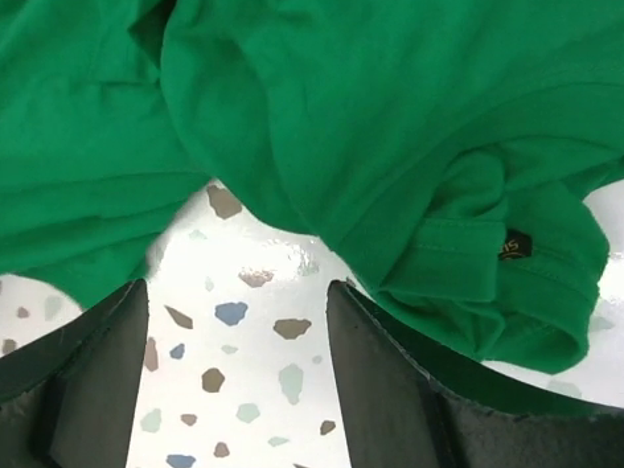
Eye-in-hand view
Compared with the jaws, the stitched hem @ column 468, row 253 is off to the right.
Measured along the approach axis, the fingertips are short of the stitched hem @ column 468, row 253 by 0.02 m.
